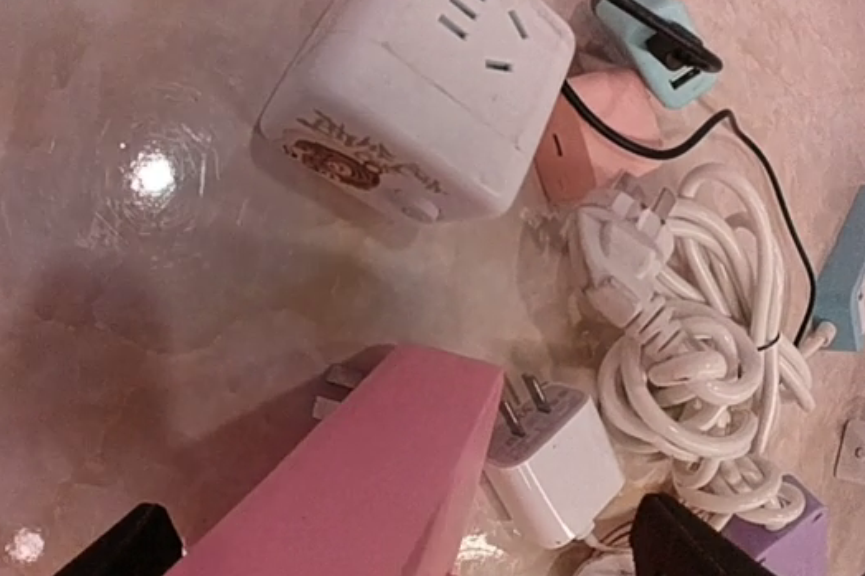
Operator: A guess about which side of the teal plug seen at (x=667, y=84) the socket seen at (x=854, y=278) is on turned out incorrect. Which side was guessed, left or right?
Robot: Left.
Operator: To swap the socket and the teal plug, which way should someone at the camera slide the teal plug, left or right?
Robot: Right.
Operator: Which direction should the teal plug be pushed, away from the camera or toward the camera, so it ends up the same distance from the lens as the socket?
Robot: Away from the camera.
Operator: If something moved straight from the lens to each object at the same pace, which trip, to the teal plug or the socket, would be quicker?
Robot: The teal plug.
